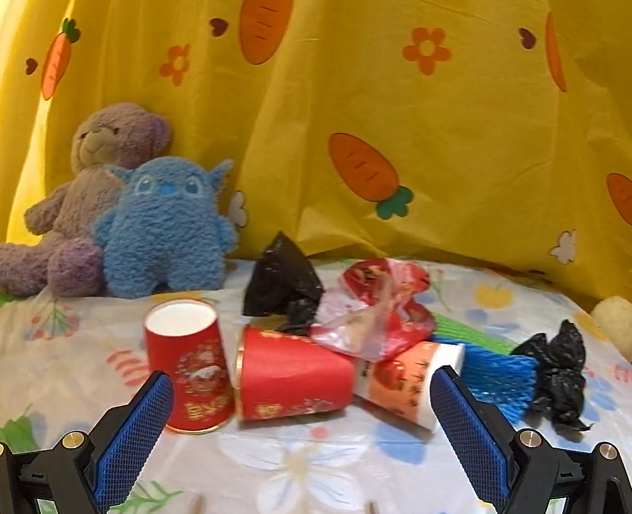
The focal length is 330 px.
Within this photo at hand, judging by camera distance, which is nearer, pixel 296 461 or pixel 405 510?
pixel 405 510

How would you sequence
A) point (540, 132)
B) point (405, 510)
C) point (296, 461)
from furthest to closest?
point (540, 132) > point (296, 461) > point (405, 510)

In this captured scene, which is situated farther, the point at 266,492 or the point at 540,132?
the point at 540,132

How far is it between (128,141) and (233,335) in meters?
0.382

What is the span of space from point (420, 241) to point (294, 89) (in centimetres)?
30.2

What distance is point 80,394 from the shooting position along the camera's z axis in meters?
0.205

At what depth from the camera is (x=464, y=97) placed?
15.37 inches

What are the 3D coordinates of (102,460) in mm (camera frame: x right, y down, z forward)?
(-52, 48, 54)

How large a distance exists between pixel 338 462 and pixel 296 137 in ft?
1.175

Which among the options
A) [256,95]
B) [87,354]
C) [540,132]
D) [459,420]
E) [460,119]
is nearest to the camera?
[459,420]

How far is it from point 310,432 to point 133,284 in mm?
281

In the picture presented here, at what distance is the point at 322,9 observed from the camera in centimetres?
32.5

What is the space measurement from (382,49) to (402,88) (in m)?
0.072

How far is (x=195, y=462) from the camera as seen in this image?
0.174m

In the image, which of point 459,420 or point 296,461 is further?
point 296,461

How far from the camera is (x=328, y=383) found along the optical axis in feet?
0.706

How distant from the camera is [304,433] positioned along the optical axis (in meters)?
0.213

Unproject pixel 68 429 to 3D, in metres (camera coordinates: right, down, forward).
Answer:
(-0.190, 0.128, 0.166)

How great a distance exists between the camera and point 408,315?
0.243m

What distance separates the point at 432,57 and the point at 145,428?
536 mm

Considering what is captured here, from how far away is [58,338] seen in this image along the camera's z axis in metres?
0.256

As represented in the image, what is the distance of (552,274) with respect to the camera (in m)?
0.472

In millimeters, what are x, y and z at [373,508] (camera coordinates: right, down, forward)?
(38, 154, 153)
